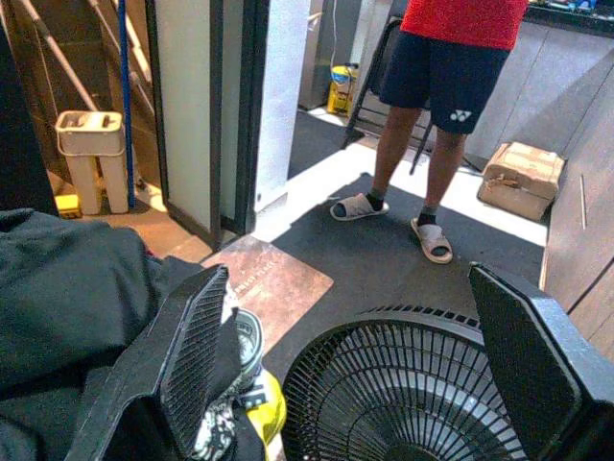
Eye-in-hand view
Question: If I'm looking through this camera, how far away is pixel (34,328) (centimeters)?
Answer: 16.2 centimeters.

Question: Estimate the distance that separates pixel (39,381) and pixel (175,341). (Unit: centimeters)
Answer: 13.0 centimeters.

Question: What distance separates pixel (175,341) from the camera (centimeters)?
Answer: 7.8 centimeters.

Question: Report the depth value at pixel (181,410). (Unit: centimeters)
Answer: 7.6 centimeters.

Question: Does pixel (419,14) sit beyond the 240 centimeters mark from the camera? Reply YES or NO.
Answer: NO.

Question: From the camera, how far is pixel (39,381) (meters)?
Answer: 0.164 meters.

